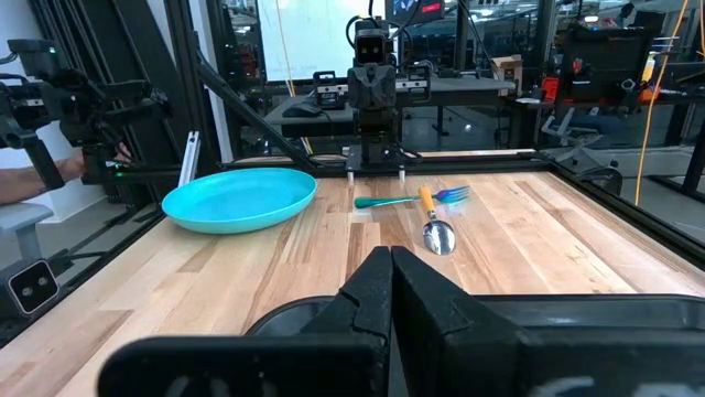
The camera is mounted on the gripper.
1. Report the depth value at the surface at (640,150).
The camera is 3525mm from the surface at (640,150).
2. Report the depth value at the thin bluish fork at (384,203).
The thin bluish fork at (384,203) sits about 613mm away.
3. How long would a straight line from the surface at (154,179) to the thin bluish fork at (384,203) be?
That's roughly 517mm.
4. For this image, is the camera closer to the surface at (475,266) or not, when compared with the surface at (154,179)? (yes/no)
Yes.
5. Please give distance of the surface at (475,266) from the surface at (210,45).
Approximately 3564mm.
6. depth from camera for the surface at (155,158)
2681mm.
